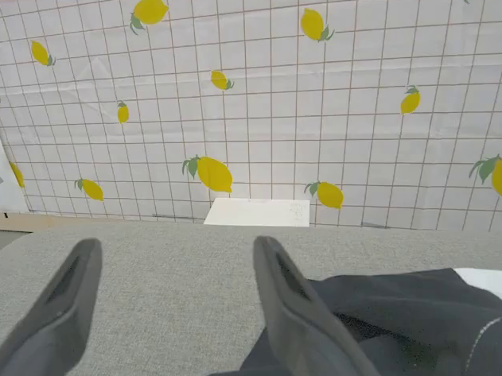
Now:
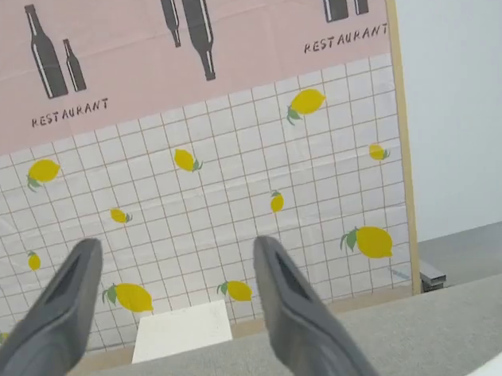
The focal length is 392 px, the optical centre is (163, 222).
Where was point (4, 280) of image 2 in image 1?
[91, 126]
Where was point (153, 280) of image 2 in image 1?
[239, 161]
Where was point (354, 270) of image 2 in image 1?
[475, 206]
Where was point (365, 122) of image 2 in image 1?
out of view
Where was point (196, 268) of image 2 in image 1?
[289, 159]
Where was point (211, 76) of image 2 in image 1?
out of view
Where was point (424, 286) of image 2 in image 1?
out of view
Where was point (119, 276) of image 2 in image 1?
[204, 148]
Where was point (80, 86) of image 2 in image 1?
out of view
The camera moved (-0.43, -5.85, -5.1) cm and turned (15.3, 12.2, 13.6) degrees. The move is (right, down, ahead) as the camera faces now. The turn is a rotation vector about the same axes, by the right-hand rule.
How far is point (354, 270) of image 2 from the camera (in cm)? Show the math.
Same point in image 1: (475, 206)
Lens distortion: too large to triangulate
Depth ≈ 97.7 cm
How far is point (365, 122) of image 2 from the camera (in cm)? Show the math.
Same point in image 1: out of view, so can't triangulate
Depth ≈ 87.0 cm
